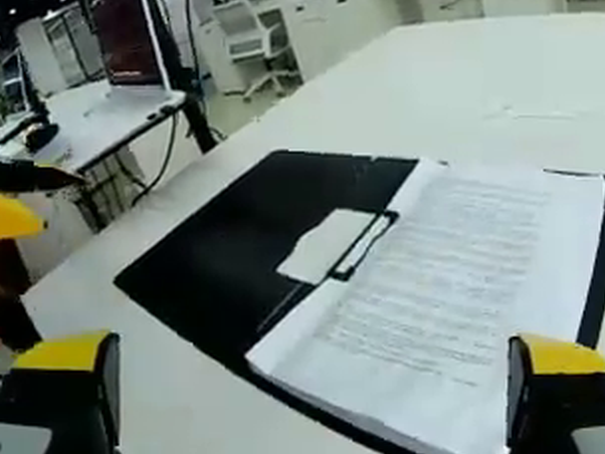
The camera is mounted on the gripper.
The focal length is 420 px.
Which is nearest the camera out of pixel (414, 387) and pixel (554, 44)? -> Pixel (414, 387).
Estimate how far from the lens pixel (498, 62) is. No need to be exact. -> 671 mm.
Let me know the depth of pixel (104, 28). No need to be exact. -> 690 mm.
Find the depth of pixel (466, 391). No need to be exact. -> 233 mm.
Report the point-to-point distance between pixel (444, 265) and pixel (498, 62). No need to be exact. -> 532 mm.
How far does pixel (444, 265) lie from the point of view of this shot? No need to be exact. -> 332 mm.
